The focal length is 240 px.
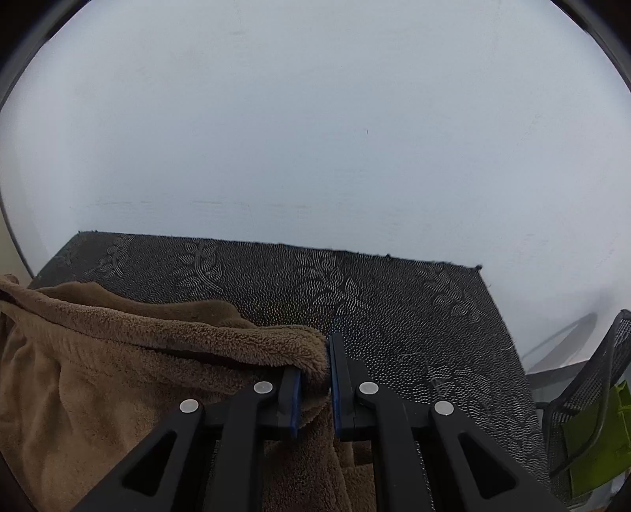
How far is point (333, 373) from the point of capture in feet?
0.291

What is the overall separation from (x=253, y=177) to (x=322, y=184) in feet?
0.277

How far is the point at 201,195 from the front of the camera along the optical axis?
0.948ft

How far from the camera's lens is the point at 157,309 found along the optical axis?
187mm

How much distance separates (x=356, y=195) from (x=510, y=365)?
272 mm

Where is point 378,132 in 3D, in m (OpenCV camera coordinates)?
(0.063, -0.150, 0.225)

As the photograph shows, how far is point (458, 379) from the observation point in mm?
188

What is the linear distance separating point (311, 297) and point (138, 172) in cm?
31.1

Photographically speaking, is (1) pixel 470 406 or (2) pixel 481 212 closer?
(1) pixel 470 406

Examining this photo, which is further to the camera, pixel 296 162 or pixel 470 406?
pixel 296 162

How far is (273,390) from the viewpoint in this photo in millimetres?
76

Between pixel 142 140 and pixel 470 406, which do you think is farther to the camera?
pixel 142 140

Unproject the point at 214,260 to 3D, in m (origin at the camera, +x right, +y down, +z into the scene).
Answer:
(-0.129, -0.014, 0.283)

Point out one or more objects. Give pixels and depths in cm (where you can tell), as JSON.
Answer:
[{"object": "black mesh chair", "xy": [583, 373]}, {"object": "white wall", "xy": [315, 138], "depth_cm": 23.6}, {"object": "towel", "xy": [118, 373]}, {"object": "mat", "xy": [394, 299], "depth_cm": 26.6}]

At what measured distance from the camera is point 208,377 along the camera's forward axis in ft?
0.383

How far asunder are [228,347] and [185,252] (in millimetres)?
240

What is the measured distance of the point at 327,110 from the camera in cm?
21.4

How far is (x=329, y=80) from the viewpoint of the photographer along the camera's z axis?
0.191 meters
